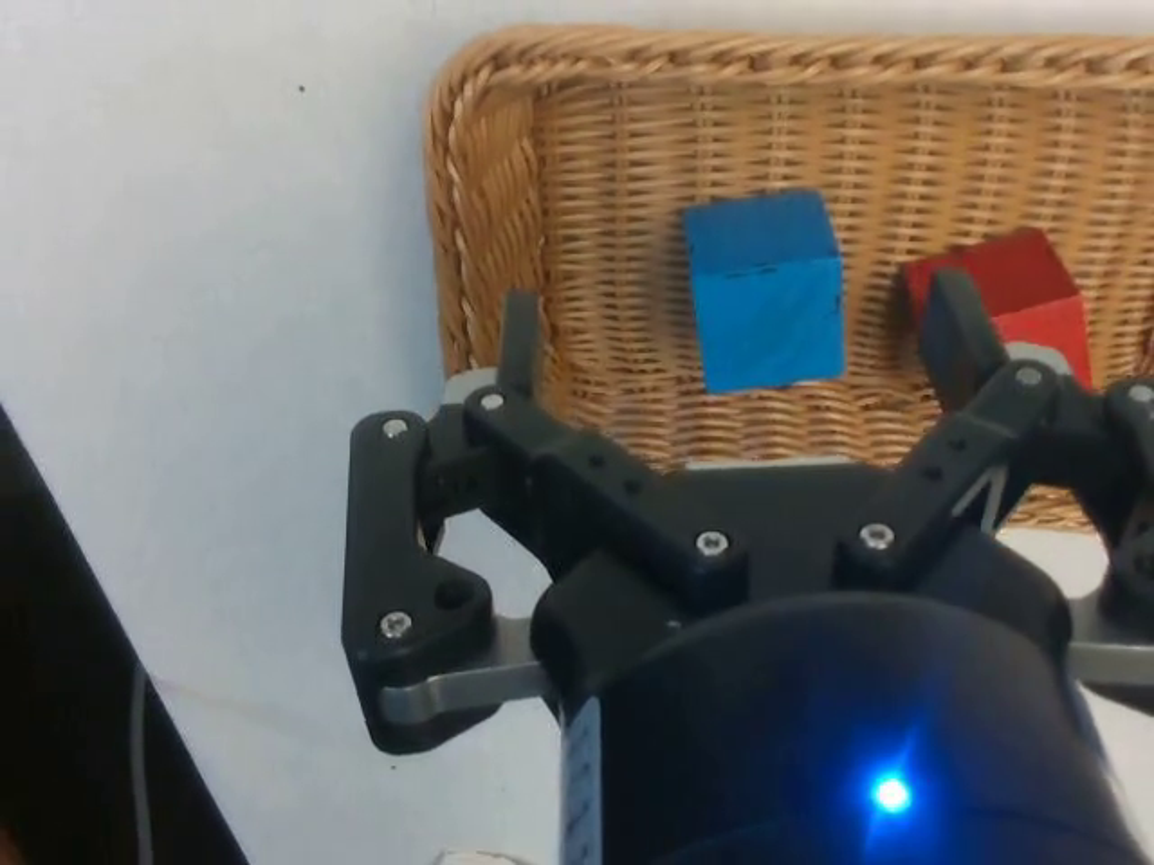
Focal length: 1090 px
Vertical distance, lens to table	39.1 centimetres.
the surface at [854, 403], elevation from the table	1.5 centimetres.
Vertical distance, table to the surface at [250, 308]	0.0 centimetres.
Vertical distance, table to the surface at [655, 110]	1.5 centimetres.
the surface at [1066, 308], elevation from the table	5.7 centimetres.
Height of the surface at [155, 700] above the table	0.0 centimetres.
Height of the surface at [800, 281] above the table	6.6 centimetres.
